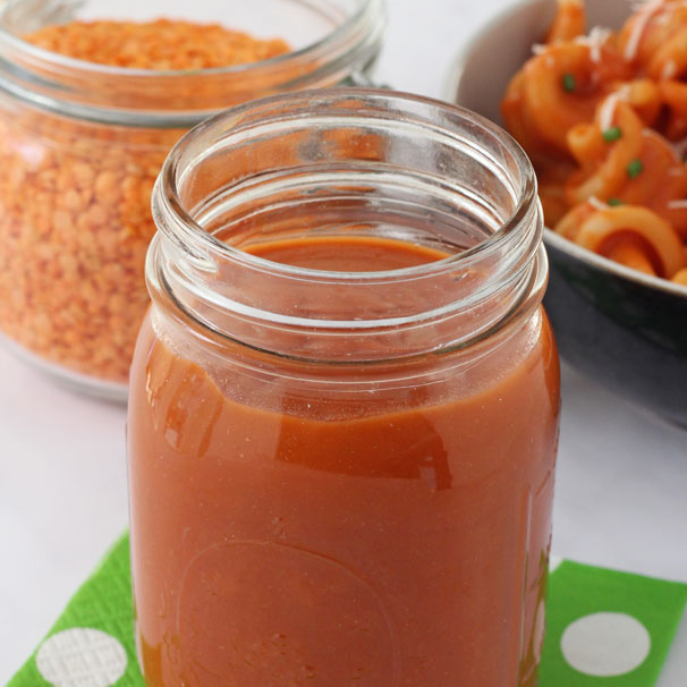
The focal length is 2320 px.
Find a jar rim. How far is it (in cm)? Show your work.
Position in the image: (358, 203)
Endpoints: (158, 223), (542, 227)
Size in pixels = sqrt((542 - 158)^2 + (227 - 223)^2) = 384 px
True size: about 7.0 cm
Depth = focal length * true size / size in pixels = 2320 * 7.0 / 384 = 42.3 cm
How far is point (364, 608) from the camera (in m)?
0.414
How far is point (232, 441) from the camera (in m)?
0.404
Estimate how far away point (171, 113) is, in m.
0.516
